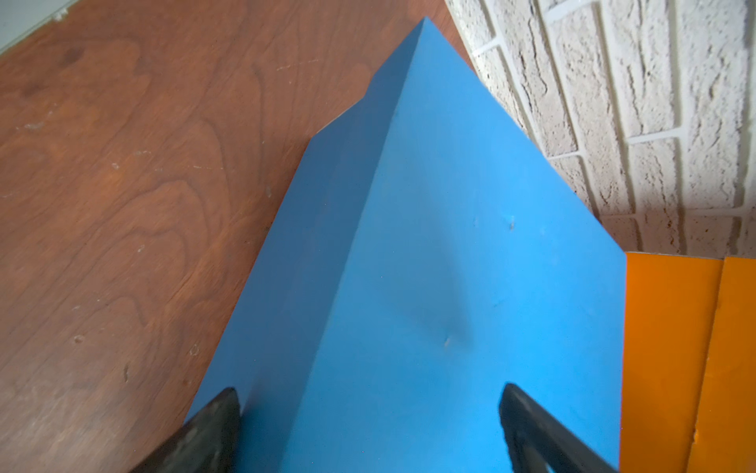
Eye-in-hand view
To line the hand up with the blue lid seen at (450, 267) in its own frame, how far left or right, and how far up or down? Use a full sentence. In the end effector's frame, pointing the fingers straight at the blue lid seen at (450, 267) calls for a shift of 3.3 cm to the right and 2.8 cm up.
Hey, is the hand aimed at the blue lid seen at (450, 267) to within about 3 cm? No.
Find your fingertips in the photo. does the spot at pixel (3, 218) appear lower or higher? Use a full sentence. In the photo, the spot at pixel (3, 218) appears higher than the fingertips.
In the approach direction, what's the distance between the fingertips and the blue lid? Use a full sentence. Projected onto the approach axis, the distance from the fingertips to the blue lid comes to 3.4 cm.
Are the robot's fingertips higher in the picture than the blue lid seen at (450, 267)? No.
